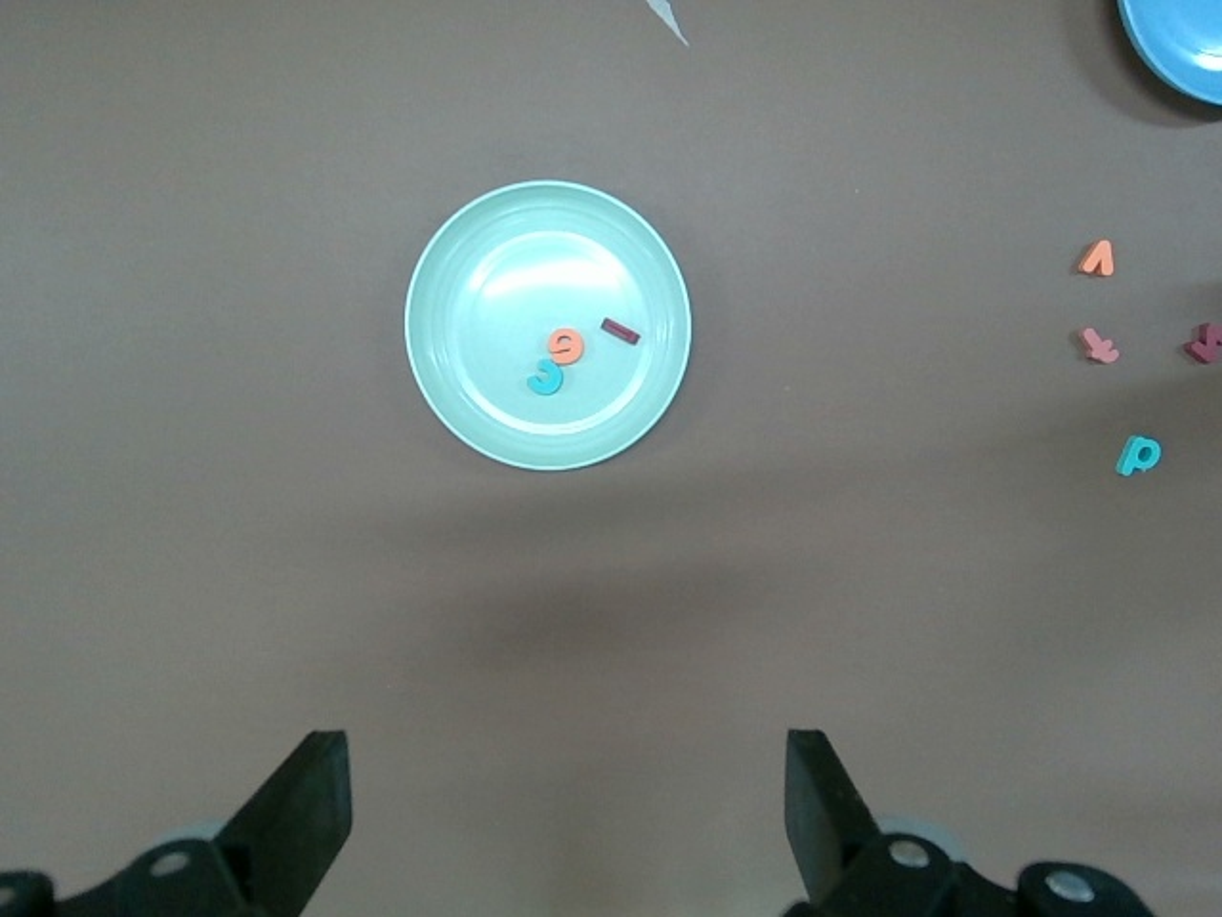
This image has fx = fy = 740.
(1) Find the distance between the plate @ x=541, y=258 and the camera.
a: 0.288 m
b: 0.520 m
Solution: b
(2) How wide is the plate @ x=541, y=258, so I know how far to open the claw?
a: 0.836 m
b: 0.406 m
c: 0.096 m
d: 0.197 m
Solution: d
